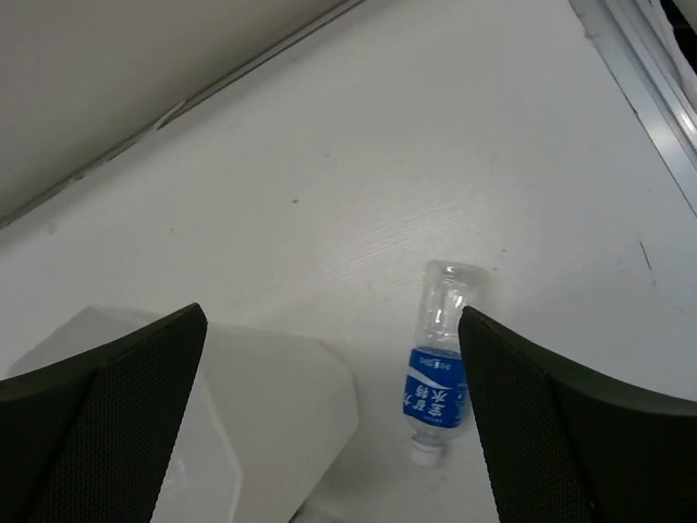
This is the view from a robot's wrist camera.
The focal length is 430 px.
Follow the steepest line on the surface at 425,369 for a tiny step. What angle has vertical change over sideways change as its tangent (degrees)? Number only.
18
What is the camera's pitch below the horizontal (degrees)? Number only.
69
